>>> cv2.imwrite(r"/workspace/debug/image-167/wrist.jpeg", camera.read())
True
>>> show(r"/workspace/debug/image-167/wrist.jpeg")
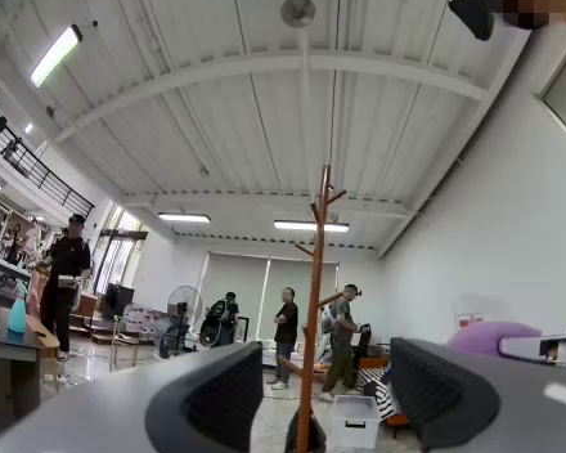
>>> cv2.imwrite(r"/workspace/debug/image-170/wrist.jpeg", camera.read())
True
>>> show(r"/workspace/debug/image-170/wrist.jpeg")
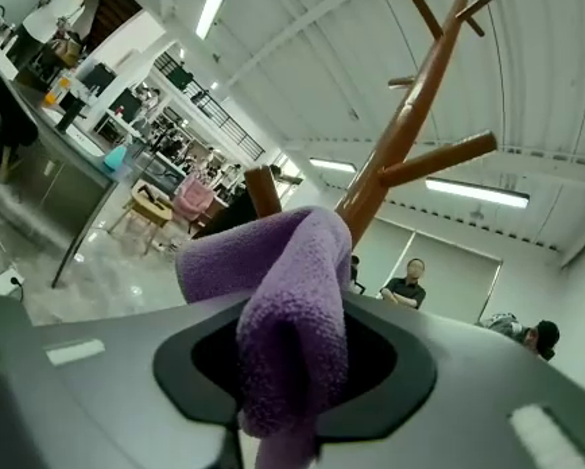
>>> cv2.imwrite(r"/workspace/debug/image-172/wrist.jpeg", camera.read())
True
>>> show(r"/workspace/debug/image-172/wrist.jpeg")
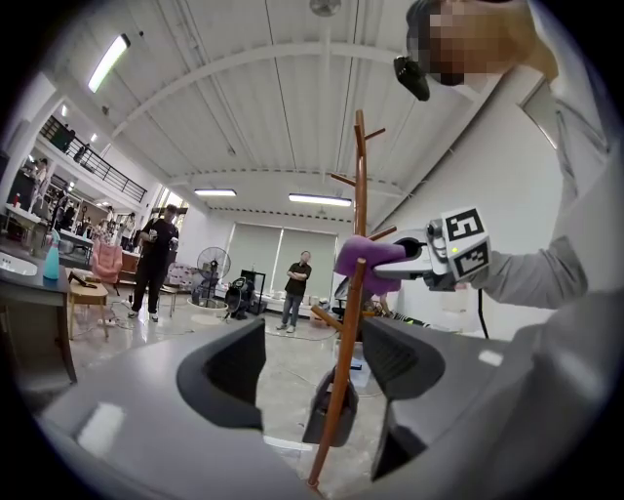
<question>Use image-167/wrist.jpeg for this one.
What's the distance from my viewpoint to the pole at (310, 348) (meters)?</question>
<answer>The estimated depth of the pole at (310, 348) from the camera is 0.49 meters.</answer>
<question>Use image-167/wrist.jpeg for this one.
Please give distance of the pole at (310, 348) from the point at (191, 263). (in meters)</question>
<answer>The distance of the pole at (310, 348) from the point at (191, 263) is about 4.96 meters.</answer>
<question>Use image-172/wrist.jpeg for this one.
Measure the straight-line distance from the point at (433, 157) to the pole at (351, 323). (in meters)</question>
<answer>The vector from the point at (433, 157) to the pole at (351, 323) has a length of 2.29 meters.</answer>
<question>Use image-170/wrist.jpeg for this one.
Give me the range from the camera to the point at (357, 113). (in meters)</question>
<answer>Measured from the camera, the point at (357, 113) is 2.27 meters away.</answer>
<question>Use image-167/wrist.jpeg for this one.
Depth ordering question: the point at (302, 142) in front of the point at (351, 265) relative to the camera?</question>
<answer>yes</answer>
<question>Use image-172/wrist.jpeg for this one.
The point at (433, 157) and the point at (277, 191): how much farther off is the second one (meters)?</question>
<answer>The difference in camera distance, the point at (277, 191) minus the point at (433, 157), is 1.72 meters.</answer>
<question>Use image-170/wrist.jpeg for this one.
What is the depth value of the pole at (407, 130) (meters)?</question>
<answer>The pole at (407, 130) is at a depth of 0.16 meters.</answer>
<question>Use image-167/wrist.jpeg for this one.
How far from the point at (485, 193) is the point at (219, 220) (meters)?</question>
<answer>The distance separating the point at (219, 220) and the point at (485, 193) is roughly 4.31 meters.</answer>
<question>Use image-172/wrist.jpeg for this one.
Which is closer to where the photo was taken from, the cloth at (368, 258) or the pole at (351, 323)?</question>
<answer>Between the pole at (351, 323) and the cloth at (368, 258), the nearer to the camera turns out to be the cloth.</answer>
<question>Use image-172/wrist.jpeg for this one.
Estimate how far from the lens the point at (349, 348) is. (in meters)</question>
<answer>The point at (349, 348) appears at a camera distance of 0.28 meters.</answer>
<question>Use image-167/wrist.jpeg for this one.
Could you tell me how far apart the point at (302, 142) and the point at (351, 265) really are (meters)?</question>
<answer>The segment joining the point at (302, 142) and the point at (351, 265) has a length of 3.10 meters.</answer>
